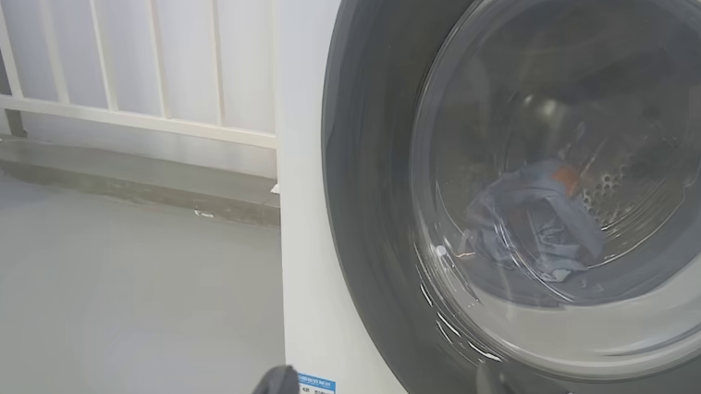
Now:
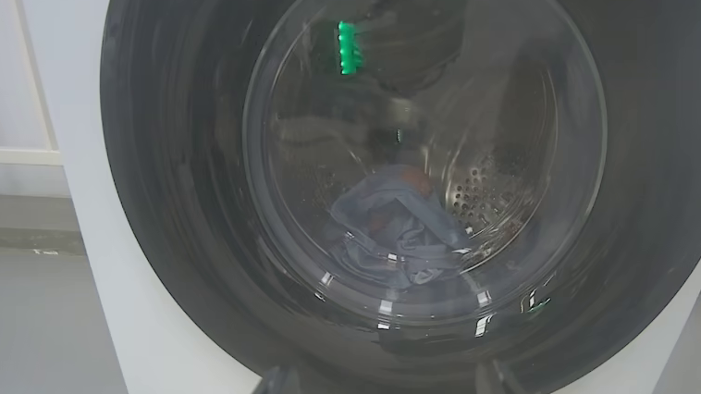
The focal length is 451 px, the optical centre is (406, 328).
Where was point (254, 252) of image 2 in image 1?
[411, 225]
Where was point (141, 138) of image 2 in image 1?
[347, 121]
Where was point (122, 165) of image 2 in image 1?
[328, 141]
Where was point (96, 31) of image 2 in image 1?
[324, 34]
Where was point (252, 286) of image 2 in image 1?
[404, 252]
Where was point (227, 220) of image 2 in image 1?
[395, 195]
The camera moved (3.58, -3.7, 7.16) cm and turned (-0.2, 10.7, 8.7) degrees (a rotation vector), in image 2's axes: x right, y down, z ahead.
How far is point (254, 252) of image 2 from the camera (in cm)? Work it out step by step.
Match in image 1: (411, 225)
Lens distortion: small
Corrected for the turn = (411, 225) rotated by (0.2, -10.7, -8.7) degrees = (310, 228)
Shift in x = 310 - 254 = 56 px
Pixels from centre = 310 - 406 = -96 px
Depth = (focal length × move right - pixels from centre × move ahead) / shift = (451 × 3.58 - (-96) × 7.16) / 56 = (1614.58 - (-687.36)) / 56 = 2301.94 / 56 = 41.1 cm
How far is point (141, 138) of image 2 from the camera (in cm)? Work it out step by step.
Match in image 1: (347, 121)
Lens distortion: too large to triangulate
Estimated depth ≈ 32.2 cm
